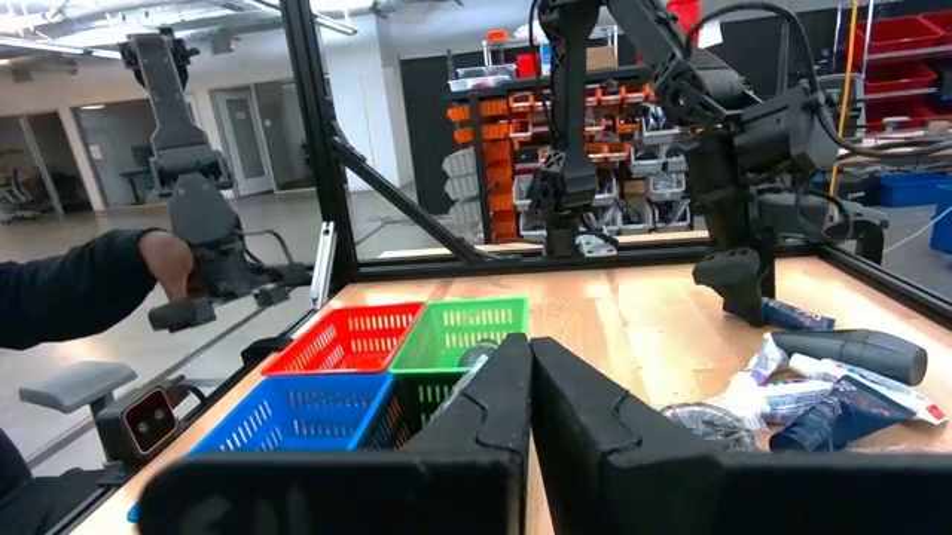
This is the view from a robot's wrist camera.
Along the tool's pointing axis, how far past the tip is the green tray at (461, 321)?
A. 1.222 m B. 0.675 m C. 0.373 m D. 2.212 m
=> C
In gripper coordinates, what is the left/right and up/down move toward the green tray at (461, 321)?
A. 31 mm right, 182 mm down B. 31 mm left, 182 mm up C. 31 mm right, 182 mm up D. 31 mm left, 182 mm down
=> D
